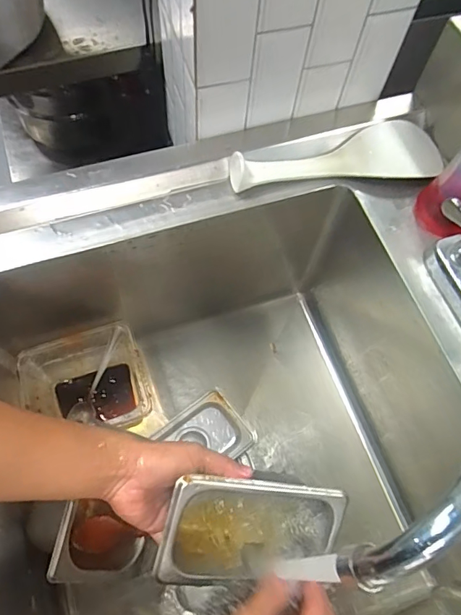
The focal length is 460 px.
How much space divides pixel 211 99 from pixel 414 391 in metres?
0.488

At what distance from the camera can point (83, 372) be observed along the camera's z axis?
74.1 cm

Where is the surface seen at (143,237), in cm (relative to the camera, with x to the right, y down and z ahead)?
(-10.0, -8.0, 52.3)

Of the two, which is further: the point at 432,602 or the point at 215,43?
the point at 432,602

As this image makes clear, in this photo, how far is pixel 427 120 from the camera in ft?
2.000

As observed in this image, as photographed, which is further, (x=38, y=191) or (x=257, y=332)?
(x=257, y=332)

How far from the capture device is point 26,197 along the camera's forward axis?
0.516 metres

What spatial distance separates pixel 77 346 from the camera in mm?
684

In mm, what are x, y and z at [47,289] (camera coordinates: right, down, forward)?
(-225, -22, 562)

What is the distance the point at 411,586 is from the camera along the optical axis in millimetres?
652

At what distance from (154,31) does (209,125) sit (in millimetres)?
186

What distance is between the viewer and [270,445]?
722 mm

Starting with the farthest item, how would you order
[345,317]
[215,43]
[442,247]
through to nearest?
[345,317]
[442,247]
[215,43]

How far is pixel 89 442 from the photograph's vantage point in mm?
392

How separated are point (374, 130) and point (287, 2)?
198 mm

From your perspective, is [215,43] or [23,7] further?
[23,7]

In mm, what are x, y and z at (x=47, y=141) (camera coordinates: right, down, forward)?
(-557, -504, 1384)

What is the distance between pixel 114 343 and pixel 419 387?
0.459 metres

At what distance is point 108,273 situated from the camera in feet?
1.885

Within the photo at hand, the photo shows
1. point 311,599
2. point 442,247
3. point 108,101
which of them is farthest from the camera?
point 108,101

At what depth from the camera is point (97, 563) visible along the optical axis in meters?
0.604

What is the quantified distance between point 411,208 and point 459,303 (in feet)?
0.425

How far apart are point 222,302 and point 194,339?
0.081m
